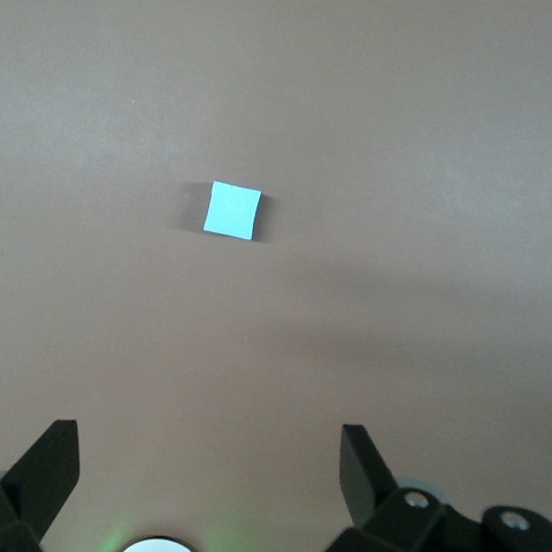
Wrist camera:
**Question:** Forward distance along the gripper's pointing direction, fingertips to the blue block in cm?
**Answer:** Approximately 38.9 cm.

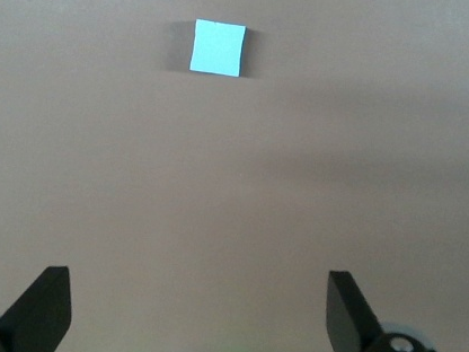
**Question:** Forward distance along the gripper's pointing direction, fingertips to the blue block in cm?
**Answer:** Approximately 36.5 cm.

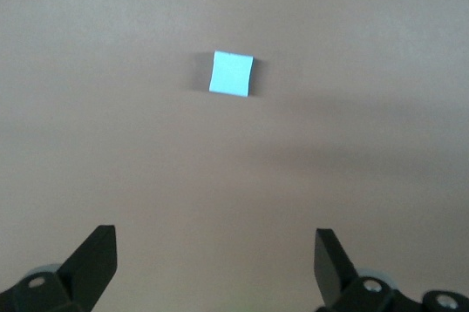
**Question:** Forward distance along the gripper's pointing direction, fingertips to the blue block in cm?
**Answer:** Approximately 35.9 cm.

